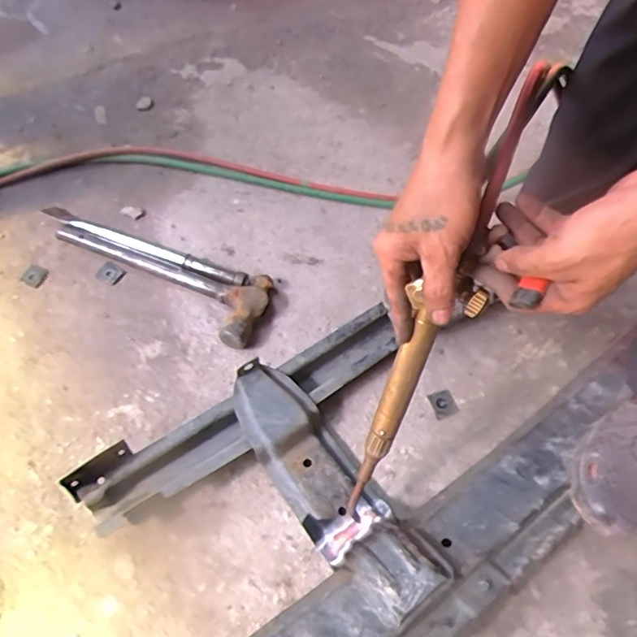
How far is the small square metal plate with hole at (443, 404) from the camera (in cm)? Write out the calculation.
Opposite edges: (437, 391), (449, 416)
Real span parallel to the image plane ≈ 3.9 cm
Apparent span = √((449 - 437)² + (416 - 391)²) = 28 px
Focal length ≈ 500 px
Distance = focal length · real span / apparent span = 500 · 3.9 / 28 = 69.6 cm
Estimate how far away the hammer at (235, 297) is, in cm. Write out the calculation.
Opposite edges: (55, 235), (268, 292)
Real span parallel to the image plane ≈ 33.5 cm
Apparent span = √((268 - 55)² + (292 - 235)²) = 220 px
Distance = focal length · real span / apparent span = 500 · 33.5 / 220 = 76.1 cm
